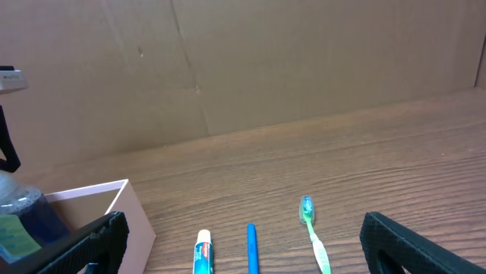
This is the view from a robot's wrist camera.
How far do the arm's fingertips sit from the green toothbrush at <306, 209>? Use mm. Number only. 253
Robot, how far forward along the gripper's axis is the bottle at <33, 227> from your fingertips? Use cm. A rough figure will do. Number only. 15
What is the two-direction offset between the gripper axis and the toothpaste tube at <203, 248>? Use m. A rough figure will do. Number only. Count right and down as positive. [-0.05, 0.18]
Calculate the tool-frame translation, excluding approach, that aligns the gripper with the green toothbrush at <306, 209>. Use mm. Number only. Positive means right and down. [85, 152]
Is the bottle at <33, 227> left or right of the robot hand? left
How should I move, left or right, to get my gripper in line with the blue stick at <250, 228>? right
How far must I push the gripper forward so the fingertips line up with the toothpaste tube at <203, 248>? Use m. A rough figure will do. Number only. 0.14
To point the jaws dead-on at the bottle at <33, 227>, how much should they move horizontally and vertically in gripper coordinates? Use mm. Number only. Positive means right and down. [-254, 154]
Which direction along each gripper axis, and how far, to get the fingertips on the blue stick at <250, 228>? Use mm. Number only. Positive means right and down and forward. [12, 173, 171]
